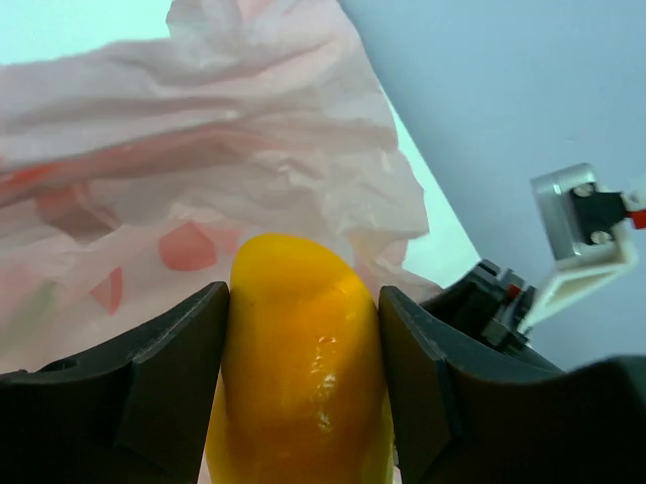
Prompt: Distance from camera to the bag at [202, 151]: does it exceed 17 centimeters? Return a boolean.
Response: True

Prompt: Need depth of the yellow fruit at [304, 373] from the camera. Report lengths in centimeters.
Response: 11.7

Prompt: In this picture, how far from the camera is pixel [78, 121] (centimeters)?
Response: 30.3

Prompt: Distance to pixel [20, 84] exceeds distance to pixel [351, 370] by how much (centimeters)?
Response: 16.6

